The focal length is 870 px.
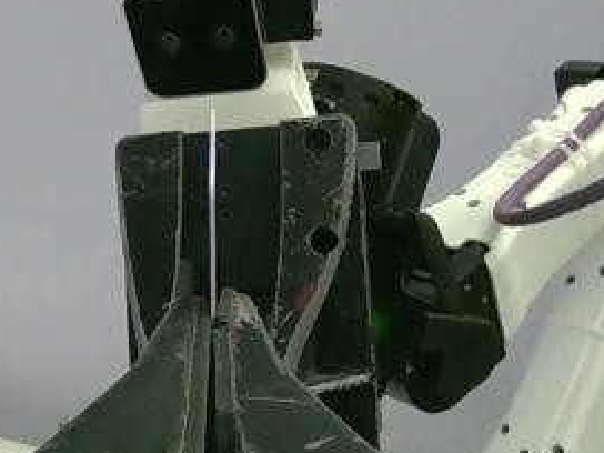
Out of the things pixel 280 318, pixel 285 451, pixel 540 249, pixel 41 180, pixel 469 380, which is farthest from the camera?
pixel 41 180

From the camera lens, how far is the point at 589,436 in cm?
50.7

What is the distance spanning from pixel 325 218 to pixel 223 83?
0.221 feet

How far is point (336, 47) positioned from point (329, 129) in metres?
0.583

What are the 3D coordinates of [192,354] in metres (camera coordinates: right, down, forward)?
(-0.014, 0.016, 0.112)

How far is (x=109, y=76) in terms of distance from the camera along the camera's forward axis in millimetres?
850

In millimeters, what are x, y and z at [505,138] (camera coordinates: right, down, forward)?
(182, -80, 810)

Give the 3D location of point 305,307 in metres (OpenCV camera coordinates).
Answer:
(0.000, 0.021, 0.229)

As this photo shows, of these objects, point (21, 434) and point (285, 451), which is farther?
point (21, 434)

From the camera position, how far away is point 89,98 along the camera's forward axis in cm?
85.6

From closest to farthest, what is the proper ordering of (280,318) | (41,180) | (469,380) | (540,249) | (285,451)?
(285,451), (280,318), (469,380), (540,249), (41,180)

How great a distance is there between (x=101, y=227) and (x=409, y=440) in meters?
0.371

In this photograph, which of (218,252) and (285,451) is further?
(218,252)

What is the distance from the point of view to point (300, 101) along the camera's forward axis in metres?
0.288

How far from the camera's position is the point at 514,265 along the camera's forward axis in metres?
0.421

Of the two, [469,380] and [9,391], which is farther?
[9,391]

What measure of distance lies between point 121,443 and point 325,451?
20 mm

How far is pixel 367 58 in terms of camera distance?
81.8 centimetres

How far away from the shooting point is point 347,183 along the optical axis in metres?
0.249

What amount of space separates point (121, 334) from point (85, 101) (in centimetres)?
24.1

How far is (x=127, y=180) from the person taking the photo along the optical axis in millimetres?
255

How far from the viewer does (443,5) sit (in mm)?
801

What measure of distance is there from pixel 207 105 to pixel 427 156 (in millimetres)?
129
